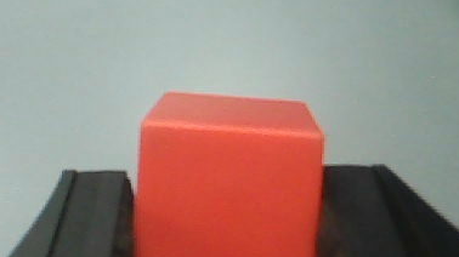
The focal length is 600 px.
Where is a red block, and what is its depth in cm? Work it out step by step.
Location: (227, 205)
Edges: (137, 194), (318, 209)
Size in the image = sqrt((318 - 137)^2 + (209 - 194)^2) = 182 px
Real size: about 3.0 cm
Distance = focal length * real size / size in the image = 600 * 3.0 / 182 = 9.9 cm
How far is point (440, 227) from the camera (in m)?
0.091
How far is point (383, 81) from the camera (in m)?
1.345
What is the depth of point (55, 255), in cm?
8.7
